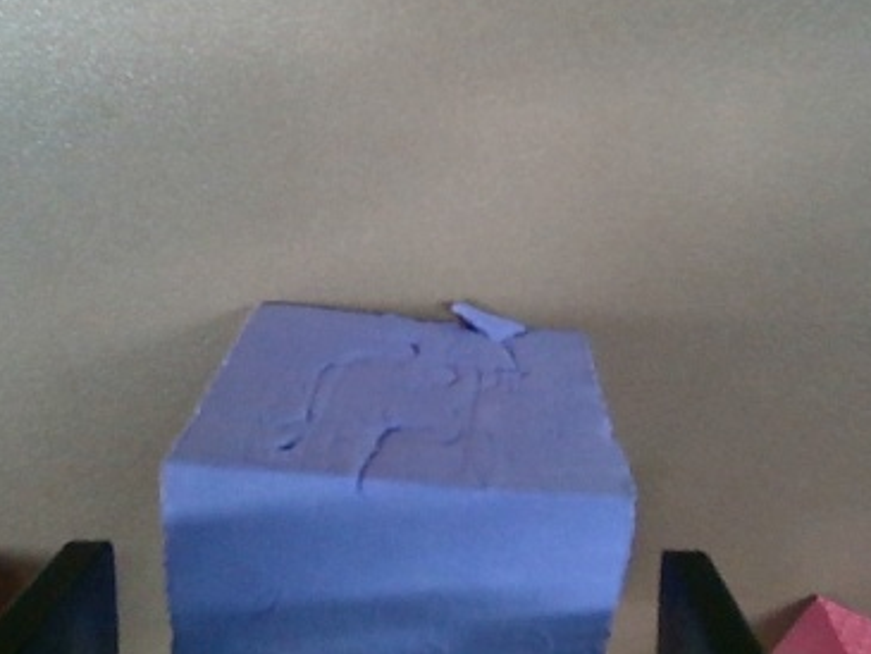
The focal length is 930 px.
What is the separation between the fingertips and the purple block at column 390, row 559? 5.0 cm
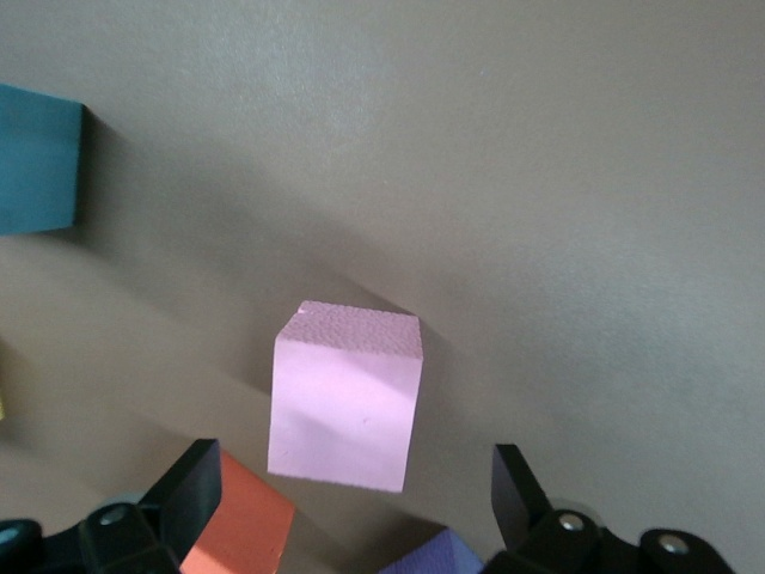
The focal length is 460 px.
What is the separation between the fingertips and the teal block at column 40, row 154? 19.0 cm
